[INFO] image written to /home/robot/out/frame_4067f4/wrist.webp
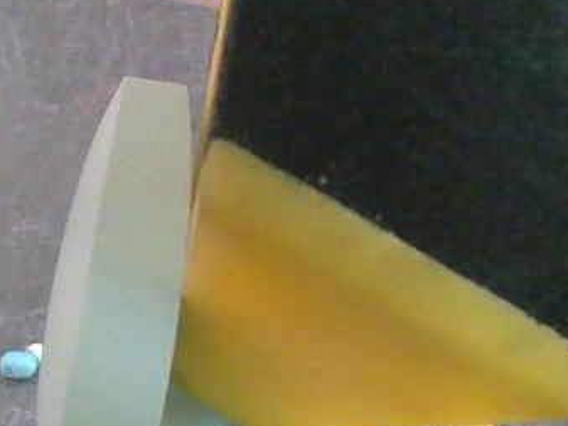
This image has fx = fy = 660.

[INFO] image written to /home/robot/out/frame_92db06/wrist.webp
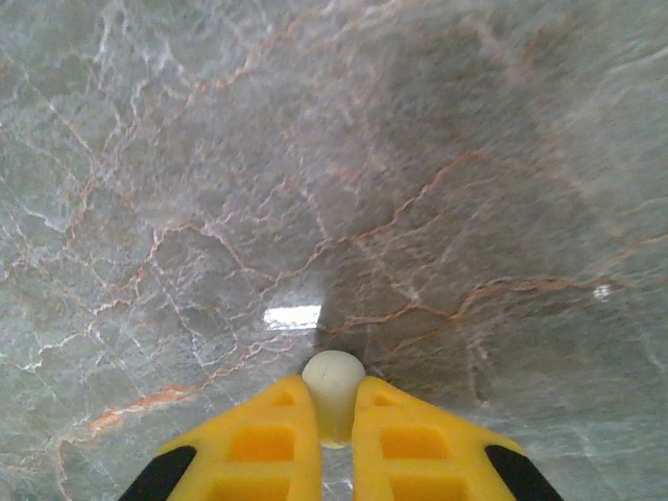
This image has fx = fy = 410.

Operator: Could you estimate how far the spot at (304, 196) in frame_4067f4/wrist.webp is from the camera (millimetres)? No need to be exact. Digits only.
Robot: 43
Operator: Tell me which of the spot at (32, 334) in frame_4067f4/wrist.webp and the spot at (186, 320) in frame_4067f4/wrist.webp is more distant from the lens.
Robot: spot at (32, 334) in frame_4067f4/wrist.webp
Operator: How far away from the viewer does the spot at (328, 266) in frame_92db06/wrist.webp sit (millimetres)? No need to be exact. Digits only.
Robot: 90
